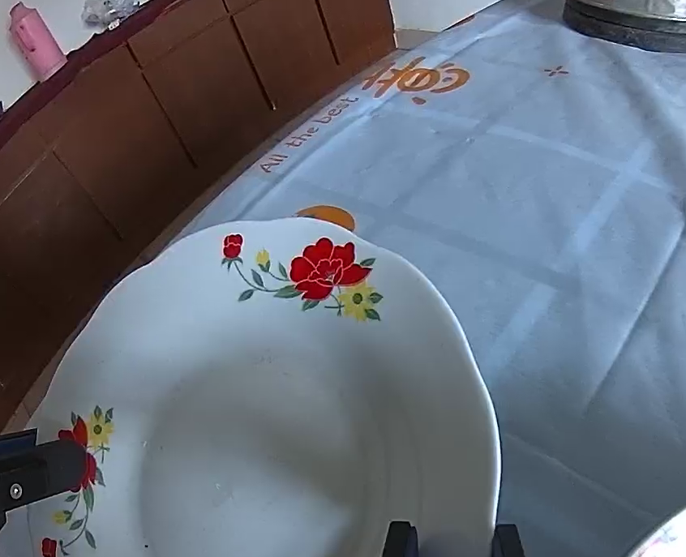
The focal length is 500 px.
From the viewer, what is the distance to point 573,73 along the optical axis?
358 millimetres

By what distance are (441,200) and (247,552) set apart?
216 millimetres

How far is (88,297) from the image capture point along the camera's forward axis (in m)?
1.75

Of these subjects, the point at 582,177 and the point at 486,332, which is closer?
the point at 486,332

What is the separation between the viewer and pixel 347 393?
154 mm

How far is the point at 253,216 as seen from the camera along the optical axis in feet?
1.09

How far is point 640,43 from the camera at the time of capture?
37.3cm

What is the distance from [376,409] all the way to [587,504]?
0.304 ft

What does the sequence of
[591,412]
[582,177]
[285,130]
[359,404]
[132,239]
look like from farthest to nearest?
[285,130]
[132,239]
[582,177]
[591,412]
[359,404]

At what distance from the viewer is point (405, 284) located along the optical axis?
0.470 ft

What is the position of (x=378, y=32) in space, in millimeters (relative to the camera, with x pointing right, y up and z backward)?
(108, 1237, -2263)

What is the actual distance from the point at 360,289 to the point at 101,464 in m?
0.12

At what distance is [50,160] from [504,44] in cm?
156.0

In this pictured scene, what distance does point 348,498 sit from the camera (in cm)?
14.1

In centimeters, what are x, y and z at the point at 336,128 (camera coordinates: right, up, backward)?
(-0.9, 11.7, -37.7)

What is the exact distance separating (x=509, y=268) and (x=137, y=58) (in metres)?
1.74

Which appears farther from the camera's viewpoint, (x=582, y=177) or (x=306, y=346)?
(x=582, y=177)

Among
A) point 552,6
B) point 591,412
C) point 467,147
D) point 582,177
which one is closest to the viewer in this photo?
point 591,412

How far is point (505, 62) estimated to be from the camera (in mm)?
393

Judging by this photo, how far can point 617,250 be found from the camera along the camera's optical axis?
0.23 metres

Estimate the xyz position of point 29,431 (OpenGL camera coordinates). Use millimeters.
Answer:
(-133, -51, -170)

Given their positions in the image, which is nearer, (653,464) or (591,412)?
(653,464)

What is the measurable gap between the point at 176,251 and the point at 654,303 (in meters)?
0.21
